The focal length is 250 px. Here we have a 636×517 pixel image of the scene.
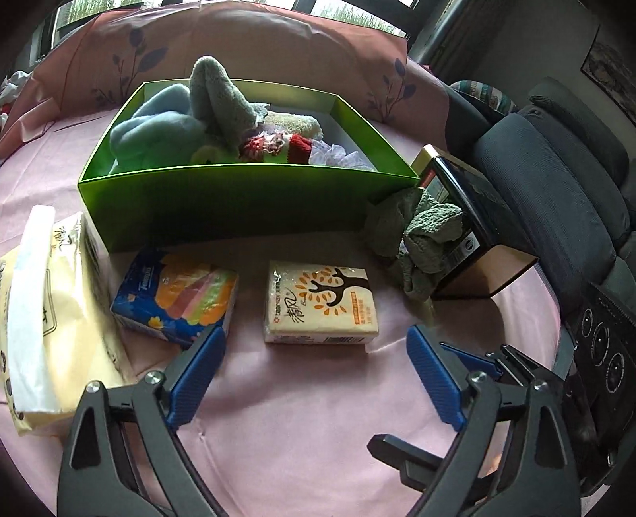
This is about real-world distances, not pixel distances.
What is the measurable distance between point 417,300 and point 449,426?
0.390 ft

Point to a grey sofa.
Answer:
(557, 179)

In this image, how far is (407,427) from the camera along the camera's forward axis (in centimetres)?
13.6

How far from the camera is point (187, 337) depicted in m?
0.111

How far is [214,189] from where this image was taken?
13.8 cm

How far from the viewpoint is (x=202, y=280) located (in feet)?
0.426

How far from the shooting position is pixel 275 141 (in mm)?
161

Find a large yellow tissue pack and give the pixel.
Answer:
(47, 313)

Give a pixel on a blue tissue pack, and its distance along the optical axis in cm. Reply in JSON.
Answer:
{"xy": [174, 294], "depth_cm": 11.9}

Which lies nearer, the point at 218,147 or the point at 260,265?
the point at 218,147

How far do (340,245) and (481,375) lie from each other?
0.168m

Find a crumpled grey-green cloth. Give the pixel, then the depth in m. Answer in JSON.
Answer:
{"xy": [421, 242], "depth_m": 0.181}

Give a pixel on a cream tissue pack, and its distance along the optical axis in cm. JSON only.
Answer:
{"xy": [318, 306], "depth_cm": 14.8}

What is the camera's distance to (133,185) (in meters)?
0.107

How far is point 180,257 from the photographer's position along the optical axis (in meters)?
0.134

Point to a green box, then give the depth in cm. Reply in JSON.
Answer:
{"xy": [238, 198], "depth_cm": 15.3}

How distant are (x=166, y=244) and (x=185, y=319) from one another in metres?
0.078

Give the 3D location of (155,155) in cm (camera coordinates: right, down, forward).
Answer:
(-10.3, -6.6, 11.8)

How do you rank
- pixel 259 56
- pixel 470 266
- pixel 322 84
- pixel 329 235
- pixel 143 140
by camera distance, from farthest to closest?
pixel 322 84 > pixel 259 56 > pixel 329 235 > pixel 470 266 > pixel 143 140

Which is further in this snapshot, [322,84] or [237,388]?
[322,84]

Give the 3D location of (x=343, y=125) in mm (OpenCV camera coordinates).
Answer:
(34, -183, 293)

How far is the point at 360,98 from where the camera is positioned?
46.9cm

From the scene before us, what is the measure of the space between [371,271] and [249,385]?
0.461 ft
